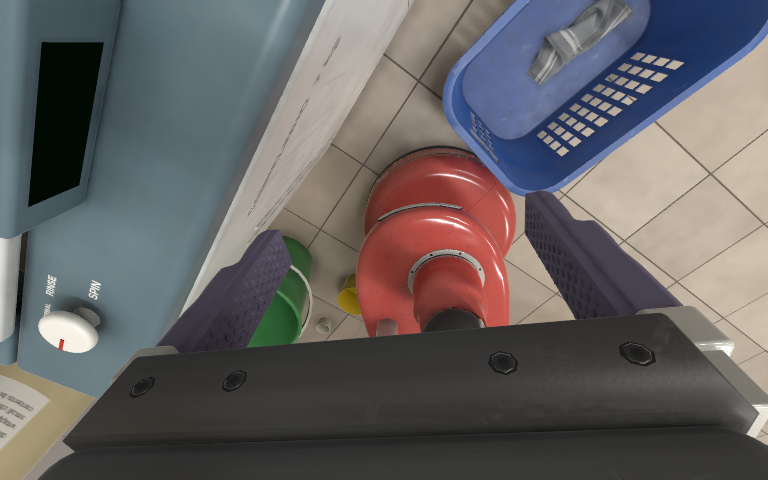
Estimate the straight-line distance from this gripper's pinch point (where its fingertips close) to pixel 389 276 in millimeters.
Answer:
589

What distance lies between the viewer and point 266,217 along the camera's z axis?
46.4cm

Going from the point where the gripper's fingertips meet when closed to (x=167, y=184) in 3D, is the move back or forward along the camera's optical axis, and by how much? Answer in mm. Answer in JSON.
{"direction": "forward", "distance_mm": 32}

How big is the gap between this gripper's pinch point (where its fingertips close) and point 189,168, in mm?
120

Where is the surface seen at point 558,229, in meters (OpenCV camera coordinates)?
(0.059, -0.004, 0.111)

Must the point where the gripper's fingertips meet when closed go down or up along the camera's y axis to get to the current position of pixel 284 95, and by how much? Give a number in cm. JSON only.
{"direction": "up", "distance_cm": 8.2}

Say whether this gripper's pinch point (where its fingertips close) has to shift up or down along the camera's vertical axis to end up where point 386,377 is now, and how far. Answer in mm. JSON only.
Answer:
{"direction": "down", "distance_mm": 29}

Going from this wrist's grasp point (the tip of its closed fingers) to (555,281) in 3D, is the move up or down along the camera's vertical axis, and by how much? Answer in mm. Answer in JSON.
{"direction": "down", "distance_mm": 19}

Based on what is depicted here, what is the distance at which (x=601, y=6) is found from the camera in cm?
80.4

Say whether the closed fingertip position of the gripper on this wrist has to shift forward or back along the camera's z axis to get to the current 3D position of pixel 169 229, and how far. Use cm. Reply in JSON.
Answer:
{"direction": "forward", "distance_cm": 4.7}

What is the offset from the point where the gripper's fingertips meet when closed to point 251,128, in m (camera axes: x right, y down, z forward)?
(-0.076, -0.054, 0.019)

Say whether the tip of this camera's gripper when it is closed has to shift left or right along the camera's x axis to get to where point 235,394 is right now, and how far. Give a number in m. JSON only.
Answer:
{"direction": "left", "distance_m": 0.034}

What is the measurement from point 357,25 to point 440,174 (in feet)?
2.13

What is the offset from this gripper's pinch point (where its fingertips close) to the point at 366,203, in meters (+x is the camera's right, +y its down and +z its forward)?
(-0.065, -0.117, 0.946)

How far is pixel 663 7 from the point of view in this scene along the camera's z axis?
2.587 ft

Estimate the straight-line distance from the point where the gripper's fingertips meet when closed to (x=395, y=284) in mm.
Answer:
602

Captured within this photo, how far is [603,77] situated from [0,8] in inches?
43.73

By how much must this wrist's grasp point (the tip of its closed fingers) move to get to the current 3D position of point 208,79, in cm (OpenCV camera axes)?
(-8.9, -7.1, 0.2)

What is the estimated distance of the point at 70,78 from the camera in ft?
0.45

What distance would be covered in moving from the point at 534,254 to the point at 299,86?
117.8cm
